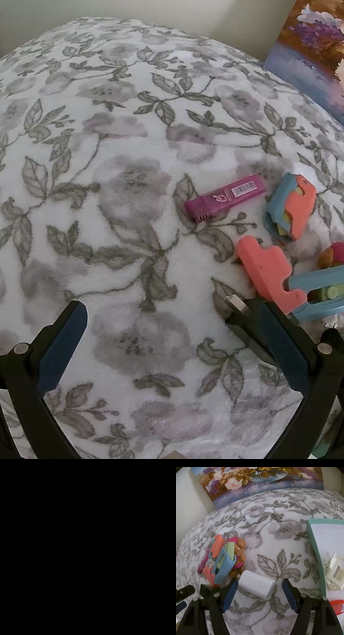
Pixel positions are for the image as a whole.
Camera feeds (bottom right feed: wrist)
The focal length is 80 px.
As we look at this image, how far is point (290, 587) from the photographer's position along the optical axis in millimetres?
84

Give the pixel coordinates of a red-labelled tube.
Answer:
(339, 607)

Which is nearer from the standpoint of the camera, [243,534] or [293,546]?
[293,546]

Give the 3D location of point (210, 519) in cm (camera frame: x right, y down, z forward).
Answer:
(-26.3, -17.8, 34.0)

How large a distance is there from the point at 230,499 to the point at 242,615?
1.471 ft

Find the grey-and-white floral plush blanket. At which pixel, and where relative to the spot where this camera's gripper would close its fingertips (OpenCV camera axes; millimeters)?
(270, 544), offset (21, -60, 29)

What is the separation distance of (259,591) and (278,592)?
0.127ft

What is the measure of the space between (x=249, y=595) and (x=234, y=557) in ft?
0.233

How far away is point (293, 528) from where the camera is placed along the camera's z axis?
15.7 cm

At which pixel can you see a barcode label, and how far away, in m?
(205, 555), 0.194 m

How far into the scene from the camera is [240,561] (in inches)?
4.99

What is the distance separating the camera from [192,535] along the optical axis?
0.357 m

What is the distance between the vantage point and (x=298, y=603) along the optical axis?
0.059 metres

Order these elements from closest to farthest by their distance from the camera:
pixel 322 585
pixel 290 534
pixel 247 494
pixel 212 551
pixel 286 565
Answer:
pixel 322 585, pixel 286 565, pixel 290 534, pixel 212 551, pixel 247 494

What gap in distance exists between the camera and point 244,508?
0.841ft

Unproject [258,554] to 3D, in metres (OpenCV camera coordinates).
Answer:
(-0.003, 0.007, 0.153)

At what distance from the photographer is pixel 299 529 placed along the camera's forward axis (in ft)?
0.498

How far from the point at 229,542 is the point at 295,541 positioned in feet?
0.393

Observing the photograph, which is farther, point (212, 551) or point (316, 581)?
point (212, 551)

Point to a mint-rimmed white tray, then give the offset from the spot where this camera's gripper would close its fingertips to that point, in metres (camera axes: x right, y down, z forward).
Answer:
[314, 547], offset (0.090, -0.056, -0.017)
